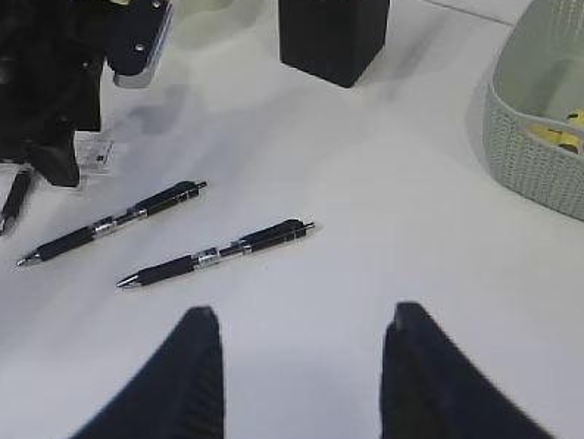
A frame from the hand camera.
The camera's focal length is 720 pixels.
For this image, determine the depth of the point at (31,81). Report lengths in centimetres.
45.6
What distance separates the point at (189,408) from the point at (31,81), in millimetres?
411
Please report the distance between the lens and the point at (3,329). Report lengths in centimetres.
50.4
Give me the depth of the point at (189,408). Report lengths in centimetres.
9.0
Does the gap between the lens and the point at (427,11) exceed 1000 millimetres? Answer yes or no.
no
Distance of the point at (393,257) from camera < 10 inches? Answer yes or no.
no
